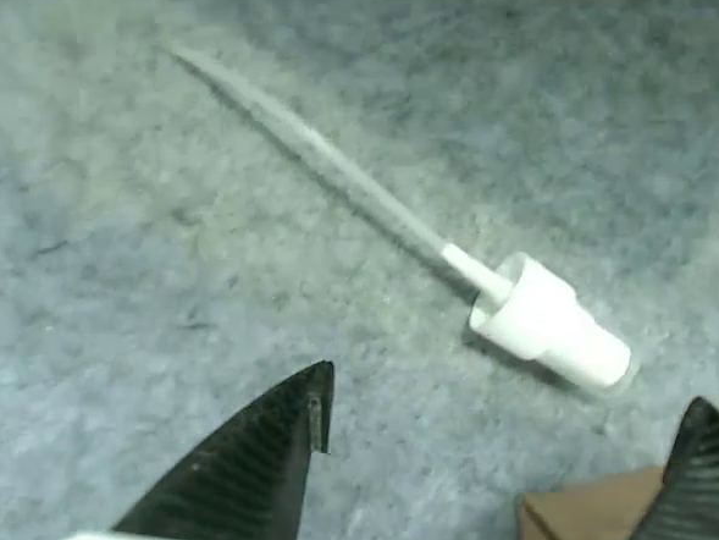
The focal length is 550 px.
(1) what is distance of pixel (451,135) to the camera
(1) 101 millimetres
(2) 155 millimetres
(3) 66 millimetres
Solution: (2)
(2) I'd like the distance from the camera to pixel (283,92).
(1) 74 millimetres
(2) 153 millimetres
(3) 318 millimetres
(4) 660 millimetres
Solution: (2)
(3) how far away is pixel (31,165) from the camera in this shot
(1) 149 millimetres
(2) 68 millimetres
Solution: (1)
